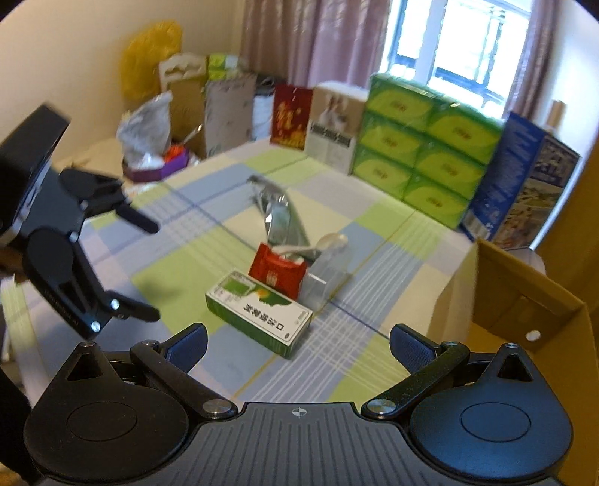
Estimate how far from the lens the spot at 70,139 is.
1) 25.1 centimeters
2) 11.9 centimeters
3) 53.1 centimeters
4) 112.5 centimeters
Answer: 4
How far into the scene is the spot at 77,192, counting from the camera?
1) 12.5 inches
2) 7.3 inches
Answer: 2
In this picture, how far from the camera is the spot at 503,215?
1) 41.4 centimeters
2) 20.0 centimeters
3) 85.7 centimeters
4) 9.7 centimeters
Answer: 1
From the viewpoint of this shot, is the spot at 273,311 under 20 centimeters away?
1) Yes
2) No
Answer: 2
